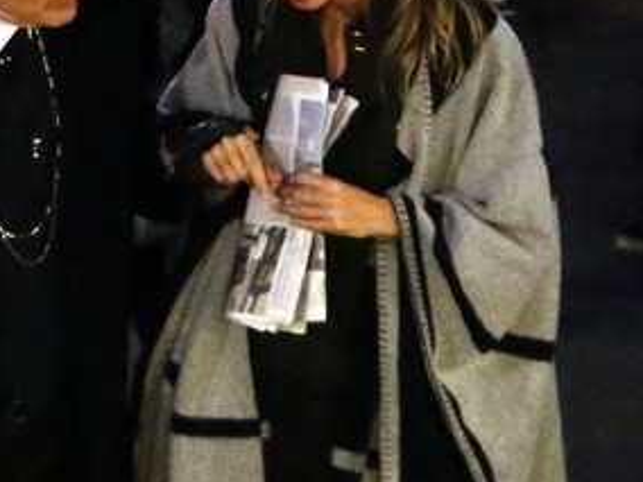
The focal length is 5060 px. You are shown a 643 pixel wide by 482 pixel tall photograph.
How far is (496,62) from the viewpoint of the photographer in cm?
715

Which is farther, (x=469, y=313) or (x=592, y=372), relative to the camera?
(x=592, y=372)

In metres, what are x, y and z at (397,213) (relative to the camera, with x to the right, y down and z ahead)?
(0.11, -0.04, 7.09)

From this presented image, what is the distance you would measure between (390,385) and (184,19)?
100cm

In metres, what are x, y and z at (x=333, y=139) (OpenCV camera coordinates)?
(0.02, -0.14, 7.17)

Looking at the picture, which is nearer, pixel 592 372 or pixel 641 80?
pixel 592 372

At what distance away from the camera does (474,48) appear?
7.10 meters

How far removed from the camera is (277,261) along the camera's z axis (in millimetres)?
7149

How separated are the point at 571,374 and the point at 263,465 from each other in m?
3.85

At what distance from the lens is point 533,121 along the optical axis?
7244 millimetres

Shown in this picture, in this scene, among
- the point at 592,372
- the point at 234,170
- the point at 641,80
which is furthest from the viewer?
the point at 641,80

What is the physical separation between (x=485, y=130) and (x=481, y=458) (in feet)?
1.84

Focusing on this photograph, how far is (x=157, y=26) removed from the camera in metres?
8.06

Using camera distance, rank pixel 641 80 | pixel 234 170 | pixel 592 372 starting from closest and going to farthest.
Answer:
pixel 234 170 → pixel 592 372 → pixel 641 80

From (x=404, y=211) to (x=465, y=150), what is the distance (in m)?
0.16

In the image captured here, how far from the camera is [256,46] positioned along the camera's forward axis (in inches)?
287

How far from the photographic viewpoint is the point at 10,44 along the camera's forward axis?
7.13 metres

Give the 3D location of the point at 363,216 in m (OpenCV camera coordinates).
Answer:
(0.06, -0.03, 7.00)

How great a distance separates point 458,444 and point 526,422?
16 centimetres

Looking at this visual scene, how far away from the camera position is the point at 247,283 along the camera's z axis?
718 centimetres

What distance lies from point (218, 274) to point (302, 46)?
39 centimetres

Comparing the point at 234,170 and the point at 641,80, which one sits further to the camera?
the point at 641,80

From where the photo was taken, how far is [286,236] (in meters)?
7.17
